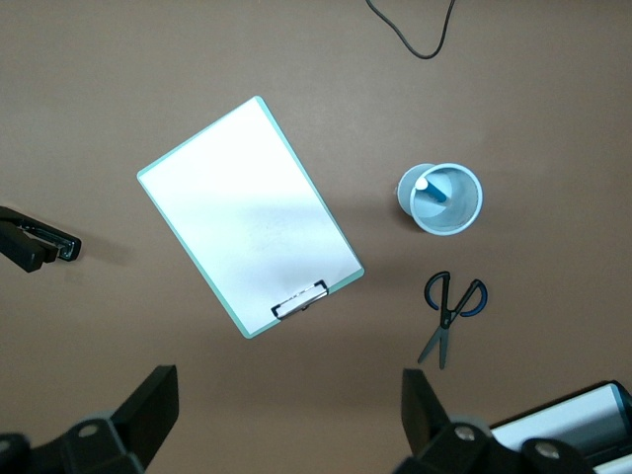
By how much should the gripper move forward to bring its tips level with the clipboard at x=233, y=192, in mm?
425mm.

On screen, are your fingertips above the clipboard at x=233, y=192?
No.

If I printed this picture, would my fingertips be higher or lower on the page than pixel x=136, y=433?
Higher.

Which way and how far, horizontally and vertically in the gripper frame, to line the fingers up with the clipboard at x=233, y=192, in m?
Left by 0.113m; up by 0.082m.

